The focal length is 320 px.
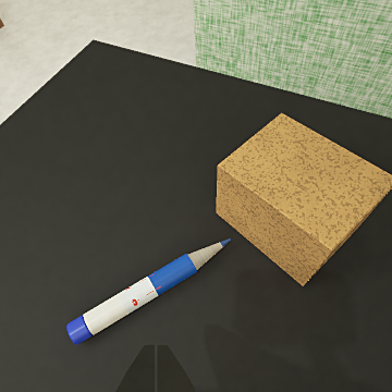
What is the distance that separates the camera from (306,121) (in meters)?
0.30

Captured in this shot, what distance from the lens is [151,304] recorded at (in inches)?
8.62

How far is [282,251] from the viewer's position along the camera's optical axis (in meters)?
0.21

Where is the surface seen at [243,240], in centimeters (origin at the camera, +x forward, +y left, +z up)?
(24.3, -3.4, -3.3)

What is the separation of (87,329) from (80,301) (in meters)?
0.03

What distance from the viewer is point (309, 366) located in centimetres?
19.9

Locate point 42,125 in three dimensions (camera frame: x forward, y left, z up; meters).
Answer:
(0.318, 0.161, 0.074)

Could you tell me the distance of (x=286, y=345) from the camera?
20.5cm

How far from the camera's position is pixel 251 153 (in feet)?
0.68

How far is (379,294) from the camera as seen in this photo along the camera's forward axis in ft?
0.72

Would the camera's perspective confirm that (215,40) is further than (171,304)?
Yes

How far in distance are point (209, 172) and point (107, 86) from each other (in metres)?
0.17

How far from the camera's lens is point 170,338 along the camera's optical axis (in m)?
0.21

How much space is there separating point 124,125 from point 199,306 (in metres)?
0.19

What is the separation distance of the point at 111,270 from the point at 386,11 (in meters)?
0.53

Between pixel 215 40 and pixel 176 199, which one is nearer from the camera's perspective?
pixel 176 199
